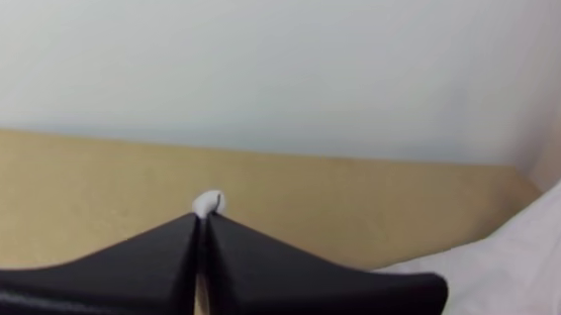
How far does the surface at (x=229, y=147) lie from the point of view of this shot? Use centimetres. The range from the camera to the surface at (x=229, y=147) is 52.1 centimetres.
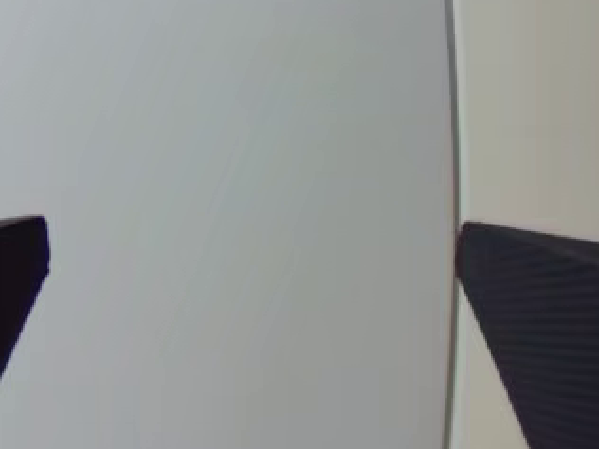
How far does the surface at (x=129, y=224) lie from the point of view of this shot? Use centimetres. The range from the camera to the surface at (x=129, y=224) is 59.8 centimetres.
